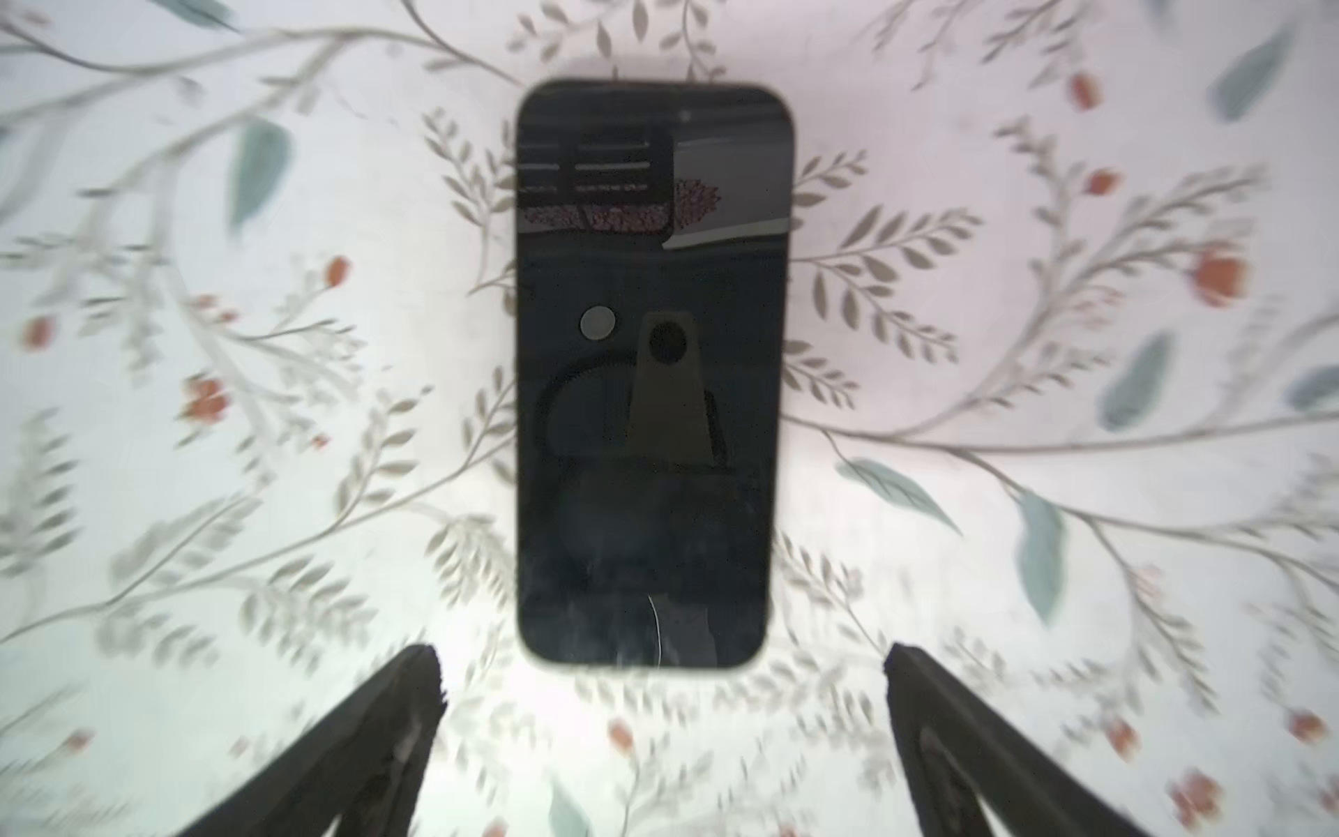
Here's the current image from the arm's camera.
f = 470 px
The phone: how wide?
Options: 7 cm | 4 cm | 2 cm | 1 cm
7 cm

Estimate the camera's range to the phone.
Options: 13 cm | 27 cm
13 cm

